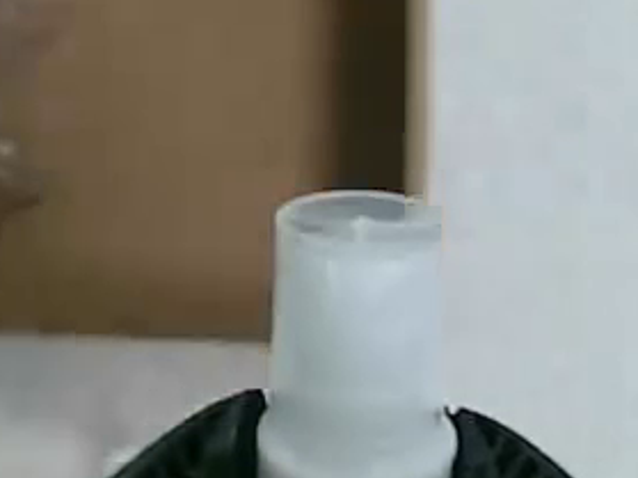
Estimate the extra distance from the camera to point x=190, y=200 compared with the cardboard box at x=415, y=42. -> 1.8 inches.
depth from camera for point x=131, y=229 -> 13.0 inches.
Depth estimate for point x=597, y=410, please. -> 11.9 inches.
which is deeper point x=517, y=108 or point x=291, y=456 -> Point x=517, y=108.
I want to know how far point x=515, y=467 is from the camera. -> 4.8 inches.
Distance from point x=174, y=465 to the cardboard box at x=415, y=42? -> 7.3 inches.
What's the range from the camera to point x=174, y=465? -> 4.8 inches.
